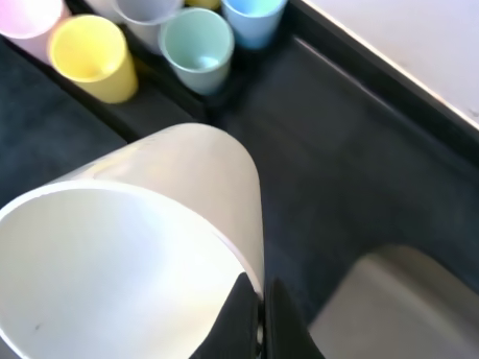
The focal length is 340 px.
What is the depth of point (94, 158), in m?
0.413
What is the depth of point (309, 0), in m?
0.409
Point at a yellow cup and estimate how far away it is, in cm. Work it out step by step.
Location: (88, 50)
Edges: (78, 86), (118, 27)
Size in pixels = sqrt((118 - 78)**2 + (86 - 27)**2) = 71 px
True size ~ 7.3 cm
Depth = focal length * true size / size in pixels = 340 * 7.3 / 71 = 35.0 cm
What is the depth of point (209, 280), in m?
0.130
